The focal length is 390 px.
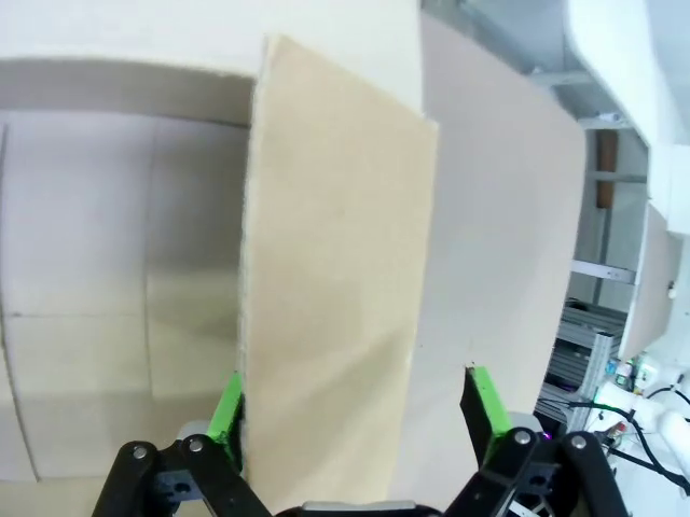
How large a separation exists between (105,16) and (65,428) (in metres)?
0.219

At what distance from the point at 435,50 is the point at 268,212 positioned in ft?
0.817

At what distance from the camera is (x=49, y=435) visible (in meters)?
0.176

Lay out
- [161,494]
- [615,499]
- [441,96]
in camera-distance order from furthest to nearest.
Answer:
[441,96]
[161,494]
[615,499]

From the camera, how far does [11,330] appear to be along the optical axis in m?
0.158

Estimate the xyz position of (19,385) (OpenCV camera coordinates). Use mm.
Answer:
(-181, 65, 163)

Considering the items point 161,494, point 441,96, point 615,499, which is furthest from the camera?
point 441,96

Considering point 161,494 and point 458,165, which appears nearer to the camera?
point 161,494

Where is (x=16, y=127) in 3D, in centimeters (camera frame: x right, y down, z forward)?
(-16.4, -7.3, 14.1)

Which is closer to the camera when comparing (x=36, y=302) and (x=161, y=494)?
(x=161, y=494)

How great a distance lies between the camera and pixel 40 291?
0.542ft

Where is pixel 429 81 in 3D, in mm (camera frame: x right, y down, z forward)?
(71, -148, 276)

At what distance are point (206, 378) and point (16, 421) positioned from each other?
0.424 ft

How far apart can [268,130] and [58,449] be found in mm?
227

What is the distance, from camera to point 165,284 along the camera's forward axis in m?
0.199

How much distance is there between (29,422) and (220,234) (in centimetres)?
16.7

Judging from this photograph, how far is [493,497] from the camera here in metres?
0.071

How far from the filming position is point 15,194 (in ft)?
0.490

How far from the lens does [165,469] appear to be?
3.47 inches

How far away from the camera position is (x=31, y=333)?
0.543ft

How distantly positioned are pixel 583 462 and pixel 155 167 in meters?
0.215

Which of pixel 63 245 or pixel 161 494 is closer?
pixel 161 494

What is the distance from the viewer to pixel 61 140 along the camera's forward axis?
6.16 inches
